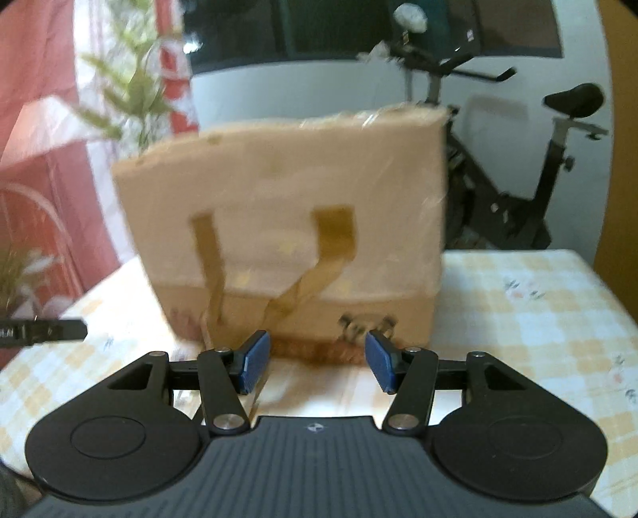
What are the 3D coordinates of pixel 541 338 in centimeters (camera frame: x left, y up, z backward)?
(-23.8, -7.9, -24.0)

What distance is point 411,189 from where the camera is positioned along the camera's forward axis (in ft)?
0.566

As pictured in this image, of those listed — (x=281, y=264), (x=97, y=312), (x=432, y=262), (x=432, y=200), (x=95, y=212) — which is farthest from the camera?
(x=95, y=212)

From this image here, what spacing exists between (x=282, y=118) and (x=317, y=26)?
2.057 ft

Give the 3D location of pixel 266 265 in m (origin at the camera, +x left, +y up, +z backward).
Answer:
(0.039, -0.002, -0.231)

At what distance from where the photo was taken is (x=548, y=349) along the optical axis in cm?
22.4

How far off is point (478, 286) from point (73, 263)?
0.743 meters

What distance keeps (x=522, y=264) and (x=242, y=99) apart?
114.3 centimetres

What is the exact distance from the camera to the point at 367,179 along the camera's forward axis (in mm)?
177

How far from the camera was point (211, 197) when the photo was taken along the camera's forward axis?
21.4cm

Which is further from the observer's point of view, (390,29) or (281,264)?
(390,29)

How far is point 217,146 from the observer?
0.628ft

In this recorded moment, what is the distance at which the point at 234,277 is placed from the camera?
0.808 feet

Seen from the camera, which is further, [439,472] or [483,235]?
[483,235]

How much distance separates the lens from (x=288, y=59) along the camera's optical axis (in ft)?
3.807

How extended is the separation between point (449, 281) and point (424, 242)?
0.691ft

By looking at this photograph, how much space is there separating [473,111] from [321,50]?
81.8 centimetres

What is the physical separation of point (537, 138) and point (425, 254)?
1.203 m

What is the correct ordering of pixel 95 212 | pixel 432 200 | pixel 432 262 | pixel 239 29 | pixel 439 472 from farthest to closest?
1. pixel 239 29
2. pixel 95 212
3. pixel 432 262
4. pixel 432 200
5. pixel 439 472

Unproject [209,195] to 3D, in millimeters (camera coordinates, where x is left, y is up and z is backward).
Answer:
(82, 53, -214)

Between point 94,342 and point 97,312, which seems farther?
point 97,312

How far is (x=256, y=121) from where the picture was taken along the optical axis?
1.126 meters

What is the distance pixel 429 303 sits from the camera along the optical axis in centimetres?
21.0
